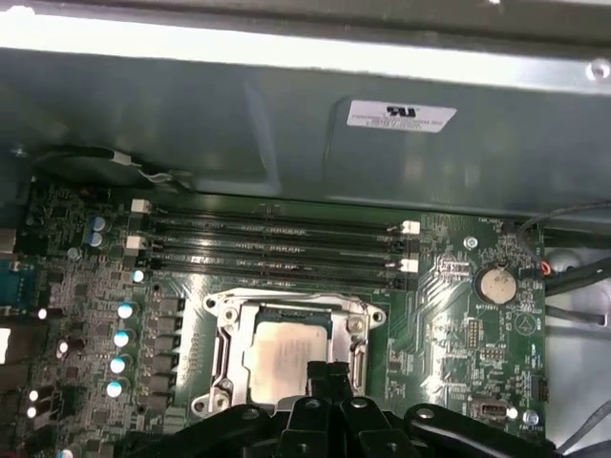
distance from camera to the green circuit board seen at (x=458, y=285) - 22cm
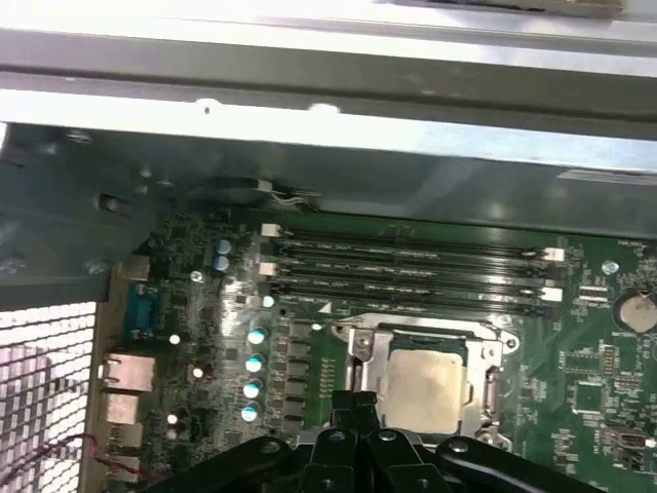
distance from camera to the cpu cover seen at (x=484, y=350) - 22cm
